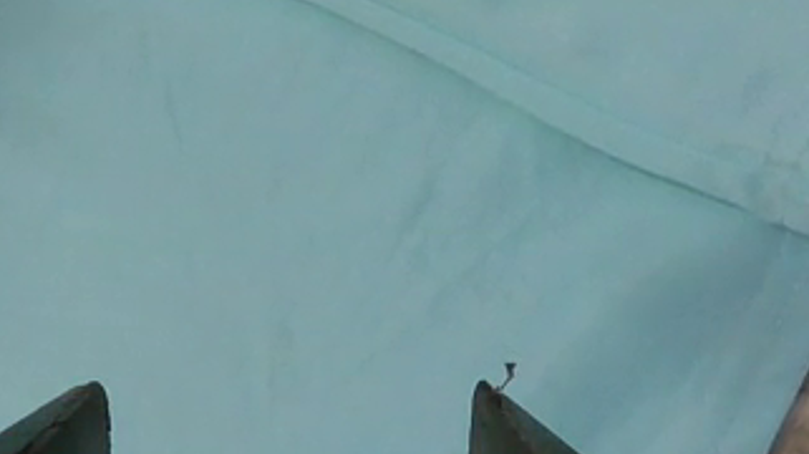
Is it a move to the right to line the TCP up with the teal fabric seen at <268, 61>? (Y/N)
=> N
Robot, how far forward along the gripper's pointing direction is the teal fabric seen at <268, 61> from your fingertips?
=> 14.8 cm
